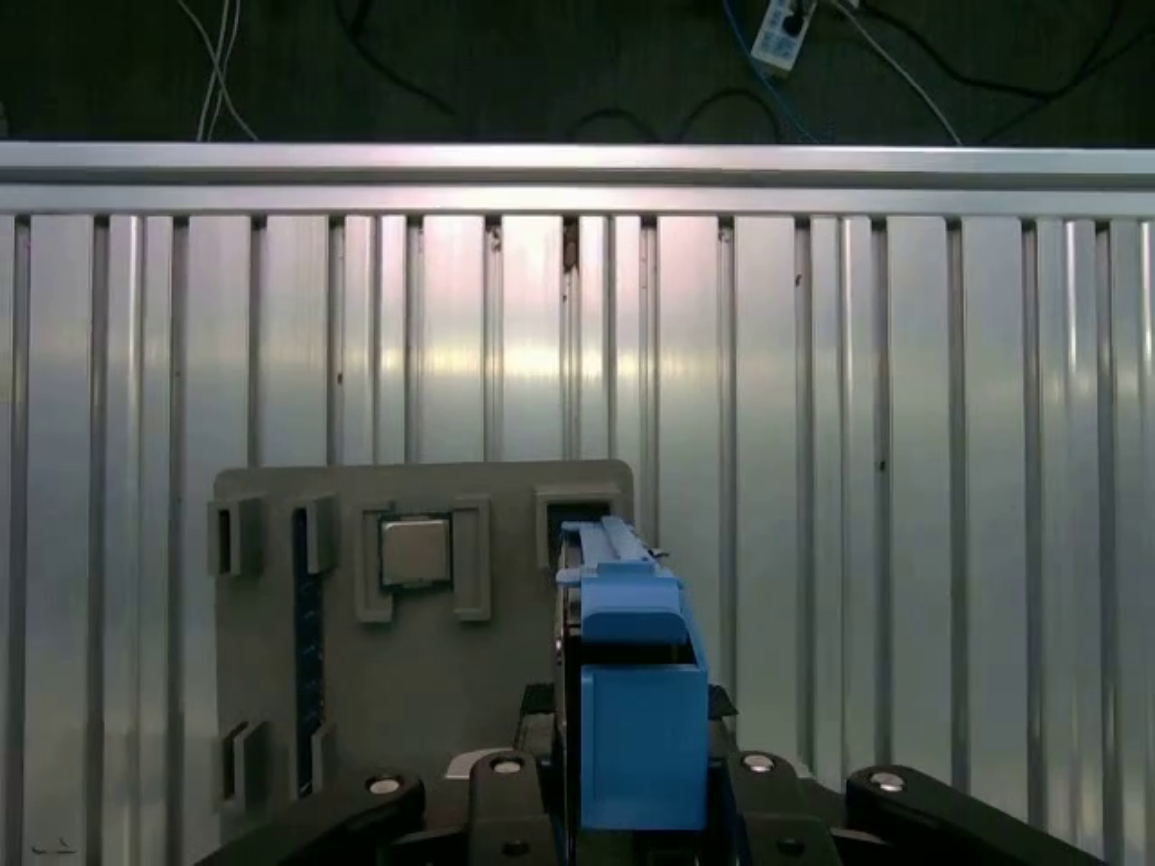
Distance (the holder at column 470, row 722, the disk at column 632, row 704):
26 centimeters.
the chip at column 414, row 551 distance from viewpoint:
34 centimeters.
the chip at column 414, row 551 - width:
3 centimeters.
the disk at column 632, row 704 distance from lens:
12 centimeters.
